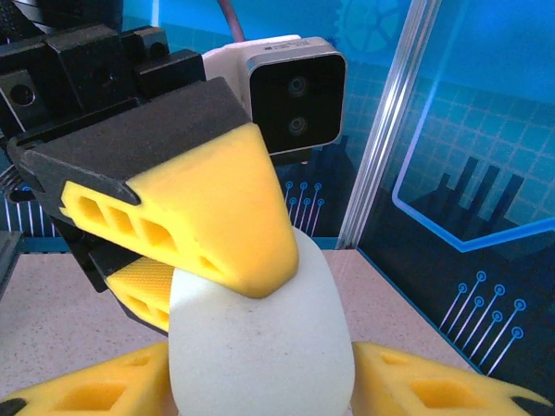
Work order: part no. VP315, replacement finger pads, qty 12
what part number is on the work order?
VP315
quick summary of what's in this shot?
Two robot grippers with ribbed fingers meet at a smooth, rounded white object above a speckled surface, with blue circuit-patterned walls behind.
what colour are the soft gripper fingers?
Yellow, with black parts
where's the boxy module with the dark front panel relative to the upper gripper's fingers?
It's mounted right next to the upper gripper, just above its fingers.
